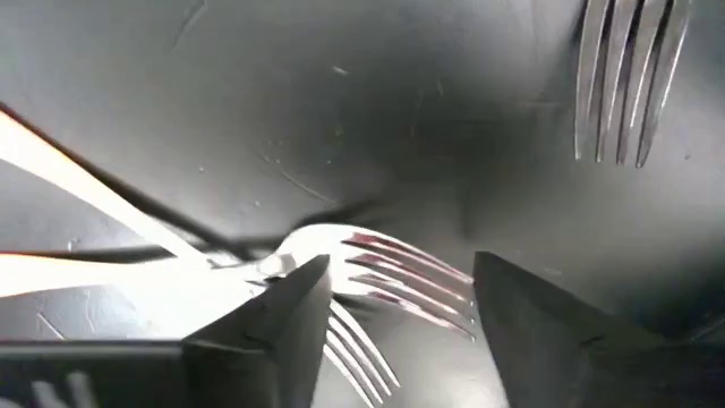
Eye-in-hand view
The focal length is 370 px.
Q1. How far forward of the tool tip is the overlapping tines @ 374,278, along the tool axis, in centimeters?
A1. About 1.7 centimeters, forward only.

